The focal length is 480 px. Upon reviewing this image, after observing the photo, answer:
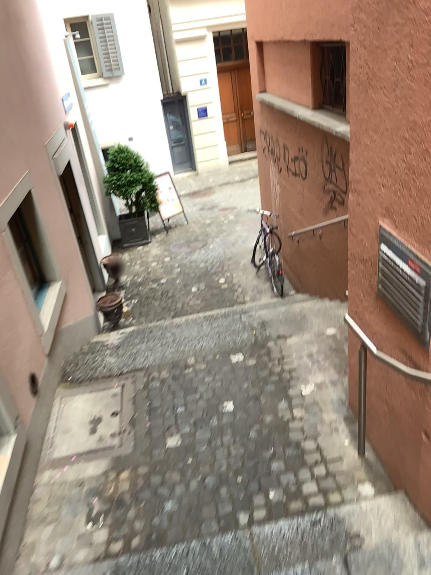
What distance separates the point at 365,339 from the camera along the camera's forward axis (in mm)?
2504

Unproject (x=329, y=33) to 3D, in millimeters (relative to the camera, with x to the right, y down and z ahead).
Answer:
(950, -2035, 3957)

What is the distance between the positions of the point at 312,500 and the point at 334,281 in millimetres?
2514

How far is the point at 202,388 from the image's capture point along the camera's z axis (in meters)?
3.76

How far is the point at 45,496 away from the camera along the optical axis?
2.95 m

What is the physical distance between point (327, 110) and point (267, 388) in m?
2.77

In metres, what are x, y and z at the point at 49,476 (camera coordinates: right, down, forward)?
(-1.06, 1.25, 3.10)

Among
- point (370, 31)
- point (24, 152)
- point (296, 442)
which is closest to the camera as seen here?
point (370, 31)

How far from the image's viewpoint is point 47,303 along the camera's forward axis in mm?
4199

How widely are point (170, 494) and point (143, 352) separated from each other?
5.64ft

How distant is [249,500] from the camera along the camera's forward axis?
8.89 feet

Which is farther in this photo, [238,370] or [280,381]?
[238,370]

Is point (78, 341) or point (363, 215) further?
point (78, 341)

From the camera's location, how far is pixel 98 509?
2793mm

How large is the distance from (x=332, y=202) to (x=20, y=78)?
10.8 feet

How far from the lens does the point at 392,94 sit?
1.88 m

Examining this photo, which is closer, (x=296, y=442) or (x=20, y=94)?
(x=296, y=442)

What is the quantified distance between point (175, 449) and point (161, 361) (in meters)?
1.08

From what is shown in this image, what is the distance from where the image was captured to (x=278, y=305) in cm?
493

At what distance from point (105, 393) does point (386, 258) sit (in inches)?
101

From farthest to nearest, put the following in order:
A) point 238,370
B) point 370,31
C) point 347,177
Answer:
1. point 238,370
2. point 347,177
3. point 370,31

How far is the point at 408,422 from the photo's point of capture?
2283 mm

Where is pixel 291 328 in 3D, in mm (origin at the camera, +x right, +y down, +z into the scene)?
(706, 426, 4391)
